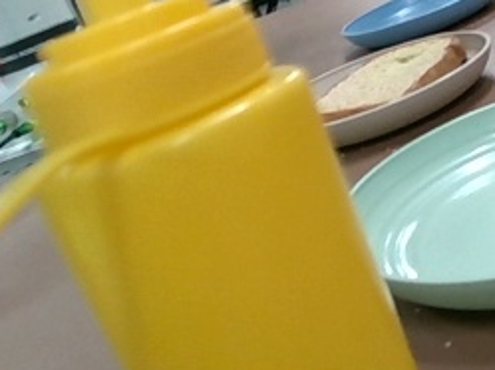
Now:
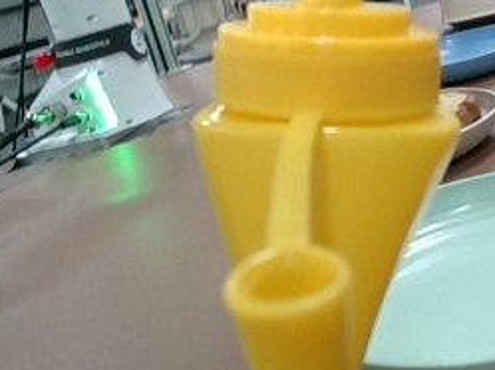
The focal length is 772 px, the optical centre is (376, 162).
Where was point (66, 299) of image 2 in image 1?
[72, 294]
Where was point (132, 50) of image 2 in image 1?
hidden
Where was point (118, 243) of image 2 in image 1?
hidden
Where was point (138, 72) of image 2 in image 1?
hidden
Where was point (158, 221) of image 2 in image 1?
hidden
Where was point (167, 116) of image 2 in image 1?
hidden
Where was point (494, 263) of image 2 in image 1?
out of view
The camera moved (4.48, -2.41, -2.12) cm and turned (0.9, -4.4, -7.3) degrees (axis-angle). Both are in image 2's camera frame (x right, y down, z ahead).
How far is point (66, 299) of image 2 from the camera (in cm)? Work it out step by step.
In image 1: (72, 294)
Lens distortion: small
With the camera's turn undone = (72, 294) rotated by (-0.9, 4.4, 7.3) degrees = (123, 268)
Shift in x = 123 − 66 = 57 px
Pixels from centre = 123 − 376 = -253 px
Depth = (focal length × move right − pixels from centre × move ahead) ÷ shift = (772 × 4.48 − (-253) × (-2.12)) ÷ 57 = (3458.56 − 536.36) ÷ 57 = 2922.2 ÷ 57 = 51.3 cm
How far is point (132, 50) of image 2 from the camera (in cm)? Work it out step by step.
In image 1: hidden, so can't triangulate
Depth ≈ 112.1 cm
